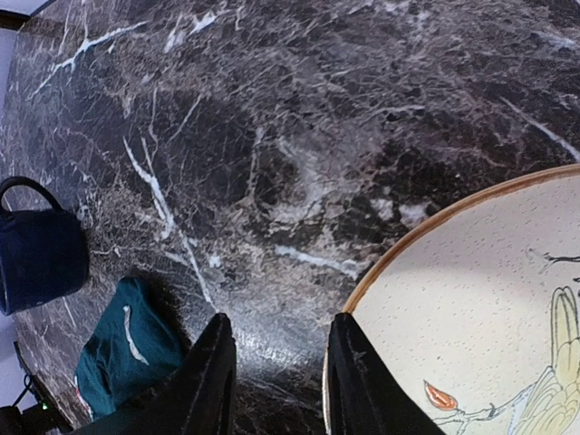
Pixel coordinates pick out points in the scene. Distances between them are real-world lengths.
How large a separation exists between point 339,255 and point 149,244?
0.421 feet

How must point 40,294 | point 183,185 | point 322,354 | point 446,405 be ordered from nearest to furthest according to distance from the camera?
point 446,405 < point 322,354 < point 183,185 < point 40,294

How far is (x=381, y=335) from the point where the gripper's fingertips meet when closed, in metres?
0.054

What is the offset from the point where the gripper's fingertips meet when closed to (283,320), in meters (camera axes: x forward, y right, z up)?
(0.074, 0.000, -0.023)

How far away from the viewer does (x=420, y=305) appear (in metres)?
0.107

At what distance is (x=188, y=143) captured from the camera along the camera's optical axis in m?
0.170

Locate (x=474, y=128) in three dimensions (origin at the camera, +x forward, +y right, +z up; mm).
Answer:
(104, 77, 36)

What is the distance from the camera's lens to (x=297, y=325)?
5.94 inches

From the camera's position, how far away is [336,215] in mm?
135

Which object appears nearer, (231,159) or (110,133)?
(231,159)

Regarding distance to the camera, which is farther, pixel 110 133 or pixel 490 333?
pixel 110 133

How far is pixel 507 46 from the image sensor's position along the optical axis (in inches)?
3.58

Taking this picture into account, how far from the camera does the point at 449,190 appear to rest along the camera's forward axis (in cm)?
11.2

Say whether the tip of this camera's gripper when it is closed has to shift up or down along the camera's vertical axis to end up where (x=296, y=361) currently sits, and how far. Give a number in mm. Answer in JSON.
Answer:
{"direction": "down", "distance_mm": 46}

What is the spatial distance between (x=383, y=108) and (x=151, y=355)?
0.671 feet

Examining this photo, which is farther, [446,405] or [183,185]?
[183,185]

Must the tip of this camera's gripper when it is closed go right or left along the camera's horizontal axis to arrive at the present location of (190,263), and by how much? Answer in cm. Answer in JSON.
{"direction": "left", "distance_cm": 5.5}

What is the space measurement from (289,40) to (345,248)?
103 mm

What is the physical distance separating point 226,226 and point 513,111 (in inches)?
5.80

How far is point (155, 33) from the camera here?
0.578 feet

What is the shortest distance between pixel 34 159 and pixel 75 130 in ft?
0.425

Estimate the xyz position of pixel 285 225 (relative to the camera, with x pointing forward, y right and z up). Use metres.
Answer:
(0.148, 0.002, -0.003)

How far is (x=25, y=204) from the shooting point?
325 millimetres

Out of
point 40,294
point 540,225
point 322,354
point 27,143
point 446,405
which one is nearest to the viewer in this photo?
point 540,225

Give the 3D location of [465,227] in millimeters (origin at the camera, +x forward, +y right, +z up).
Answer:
(91, 61, -3)

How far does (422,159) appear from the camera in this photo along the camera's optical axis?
0.379 ft

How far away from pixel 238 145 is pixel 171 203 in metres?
0.060
